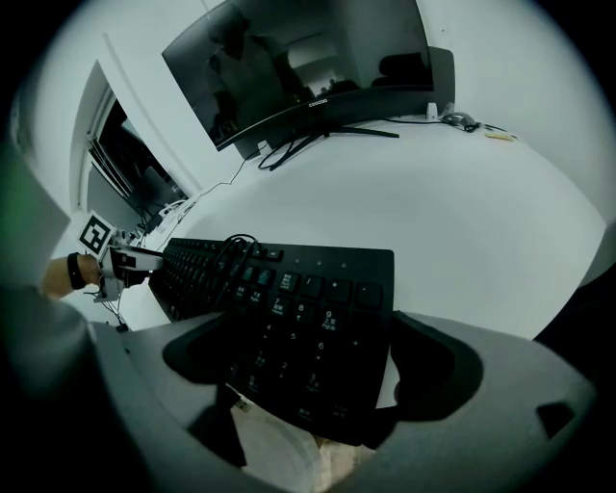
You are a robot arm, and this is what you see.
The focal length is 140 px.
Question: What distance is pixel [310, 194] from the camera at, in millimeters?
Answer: 222 mm.

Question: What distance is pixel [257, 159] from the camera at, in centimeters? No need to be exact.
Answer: 48 cm.

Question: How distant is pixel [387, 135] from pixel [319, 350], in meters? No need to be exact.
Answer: 0.43 m.

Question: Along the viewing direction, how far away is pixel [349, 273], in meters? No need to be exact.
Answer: 0.10 m.

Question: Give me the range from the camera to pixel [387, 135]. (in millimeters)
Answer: 281 mm.

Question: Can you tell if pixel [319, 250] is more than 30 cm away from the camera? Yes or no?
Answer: No.

